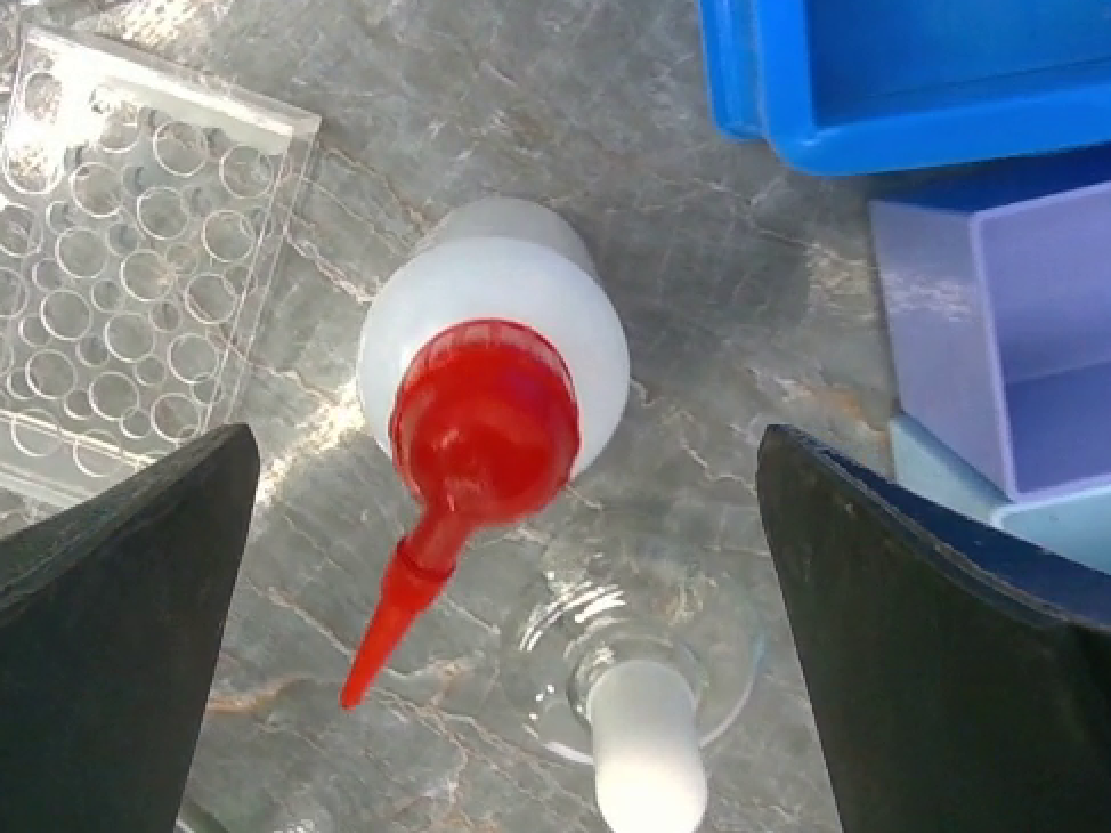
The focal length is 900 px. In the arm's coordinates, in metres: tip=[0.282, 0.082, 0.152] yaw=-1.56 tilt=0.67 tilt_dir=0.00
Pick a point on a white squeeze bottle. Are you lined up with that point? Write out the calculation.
White squeeze bottle: pixel (491, 350)
Going straight down, the gripper lands at: (504, 448)
Offset right in the image ~ -0.002 m
Offset up in the image ~ 0.015 m
Image right, in the arm's axes = (cos(yaw), sin(yaw)) = (cos(-1.56), sin(-1.56)) = (0.011, -1.000)
Image up, in the arm's axes = (-sin(yaw), cos(yaw)) = (1.000, 0.011)
Move = offset right * image right + offset up * image up = -0.002 * (0.011, -1.000) + 0.015 * (1.000, 0.011) = (0.015, 0.002) m
New position = tip + move = (0.282, 0.082) + (0.015, 0.002) = (0.297, 0.084) m
Distance to move = sqrt(0.015**2 + 0.002**2) = 0.015 m
Lined up (within 0.02 m)? 0.015 < 0.02, so yes
